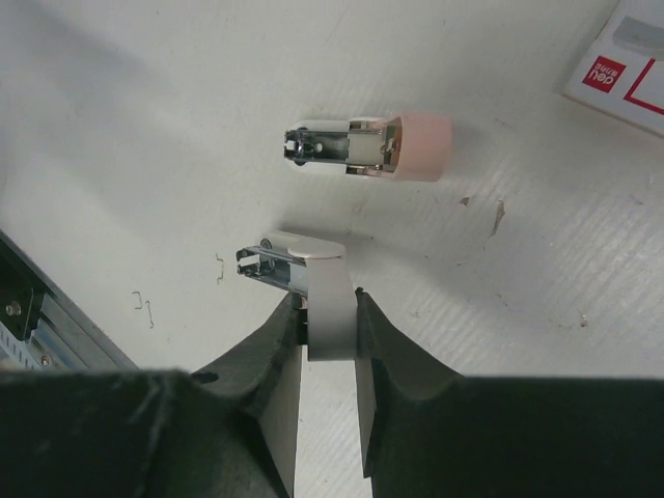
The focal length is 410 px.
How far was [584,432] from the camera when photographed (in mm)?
31

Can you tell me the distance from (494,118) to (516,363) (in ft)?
0.365

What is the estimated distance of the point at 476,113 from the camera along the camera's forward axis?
17.7cm

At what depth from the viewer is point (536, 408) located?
0.105 ft

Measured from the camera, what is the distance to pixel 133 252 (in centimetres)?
29.2

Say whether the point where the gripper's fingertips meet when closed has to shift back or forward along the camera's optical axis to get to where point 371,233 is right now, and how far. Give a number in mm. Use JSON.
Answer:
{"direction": "forward", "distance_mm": 59}

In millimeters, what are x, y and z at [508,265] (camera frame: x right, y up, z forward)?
(79, -6, 181)

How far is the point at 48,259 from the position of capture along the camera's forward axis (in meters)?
0.343

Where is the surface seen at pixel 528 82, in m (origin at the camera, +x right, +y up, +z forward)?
(0.081, 0.070, 0.166)

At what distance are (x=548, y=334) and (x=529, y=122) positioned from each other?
9.2cm

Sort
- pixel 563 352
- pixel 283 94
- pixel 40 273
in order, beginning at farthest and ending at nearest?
pixel 40 273 → pixel 283 94 → pixel 563 352

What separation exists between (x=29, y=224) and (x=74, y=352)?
118mm

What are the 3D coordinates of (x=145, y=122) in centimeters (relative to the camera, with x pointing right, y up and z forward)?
(-12.5, 8.6, 26.7)

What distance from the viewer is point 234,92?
232 mm

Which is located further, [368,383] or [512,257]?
[512,257]

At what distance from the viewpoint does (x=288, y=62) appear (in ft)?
0.700

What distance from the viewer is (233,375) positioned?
0.074 meters

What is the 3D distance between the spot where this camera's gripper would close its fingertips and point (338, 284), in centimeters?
0.8

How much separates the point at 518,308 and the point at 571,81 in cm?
9.5

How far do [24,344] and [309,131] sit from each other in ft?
1.232

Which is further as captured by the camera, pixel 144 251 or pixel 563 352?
pixel 144 251

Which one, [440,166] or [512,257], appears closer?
[440,166]

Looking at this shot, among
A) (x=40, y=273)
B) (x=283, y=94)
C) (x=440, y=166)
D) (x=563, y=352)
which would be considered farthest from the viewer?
(x=40, y=273)

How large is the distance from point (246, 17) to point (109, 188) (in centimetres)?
16.0

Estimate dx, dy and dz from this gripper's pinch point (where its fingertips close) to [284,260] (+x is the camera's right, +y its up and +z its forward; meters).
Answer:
(-0.021, 0.013, 0.040)

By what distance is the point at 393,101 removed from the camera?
0.630ft

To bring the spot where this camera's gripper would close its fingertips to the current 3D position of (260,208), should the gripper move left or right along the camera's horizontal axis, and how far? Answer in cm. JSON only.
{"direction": "left", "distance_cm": 4.1}
